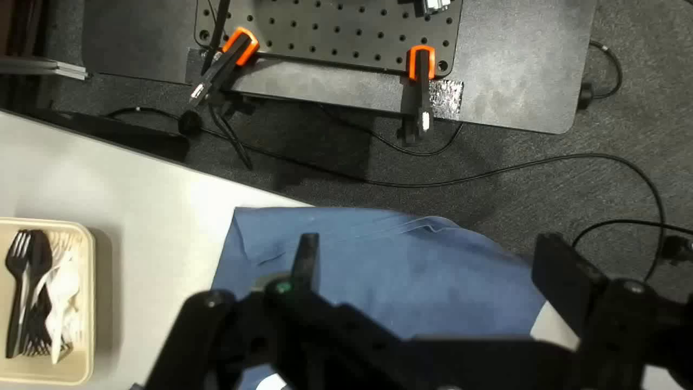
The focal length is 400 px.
Is point [274, 57] less than 70 centimetres away from where the picture was taken?

Yep

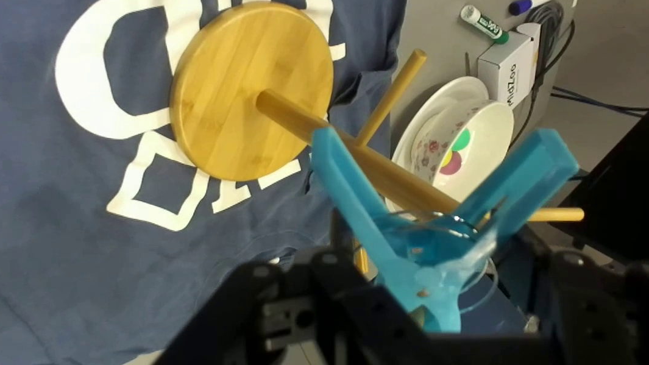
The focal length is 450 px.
Is point [180, 35] less than 20 centimetres away from where the picture was taken?

Nope

